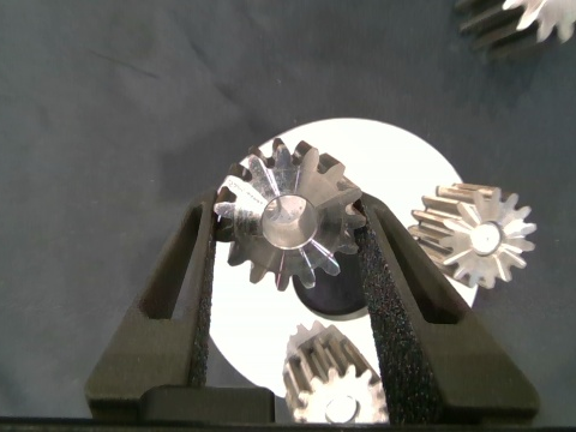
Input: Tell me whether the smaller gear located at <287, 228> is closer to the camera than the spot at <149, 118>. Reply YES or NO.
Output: YES
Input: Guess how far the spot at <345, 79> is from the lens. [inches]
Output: Depth: 7.2 inches.
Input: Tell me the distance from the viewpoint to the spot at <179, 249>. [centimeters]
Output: Depth: 9.3 centimeters.
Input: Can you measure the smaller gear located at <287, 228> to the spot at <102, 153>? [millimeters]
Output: roughly 103 millimeters
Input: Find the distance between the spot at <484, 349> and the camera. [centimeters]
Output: Approximately 7.5 centimeters.
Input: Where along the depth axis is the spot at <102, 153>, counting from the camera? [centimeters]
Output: 16.6 centimeters or so.
